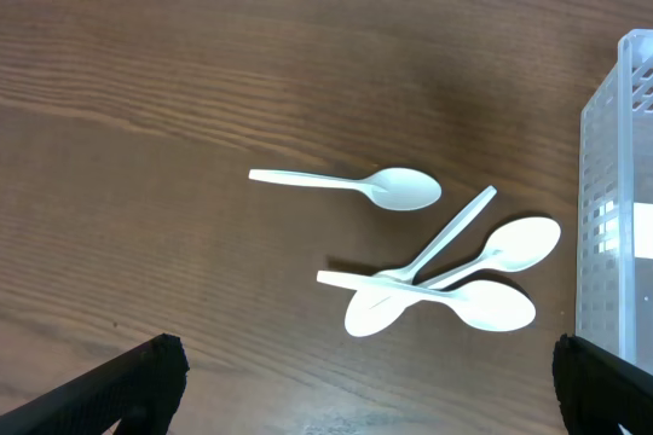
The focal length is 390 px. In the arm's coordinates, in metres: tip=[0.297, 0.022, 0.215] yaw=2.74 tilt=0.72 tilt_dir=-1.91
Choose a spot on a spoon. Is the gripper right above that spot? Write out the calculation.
Spoon: at (398, 187)
Going straight down, the gripper lands at: (377, 332)
Error right in the image ≈ 0.019 m
Error up in the image ≈ 0.118 m
Image right, in the arm's axes = (cos(yaw), sin(yaw)) = (cos(2.74), sin(2.74)) = (-0.920, 0.391)
Image up, in the arm's axes = (-sin(yaw), cos(yaw)) = (-0.391, -0.920)
Move = error right × image right + error up × image up = 0.019 × (-0.920, 0.391) + 0.118 × (-0.391, -0.920) = (-0.064, -0.101) m
Target = tip + move = (0.297, 0.022) + (-0.064, -0.101) = (0.233, -0.079) m
Distance to move = √((-0.064)² + (-0.101)²) = 0.120 m
Lined up (within 0.02 m)? 0.120 ≥ 0.02, so no
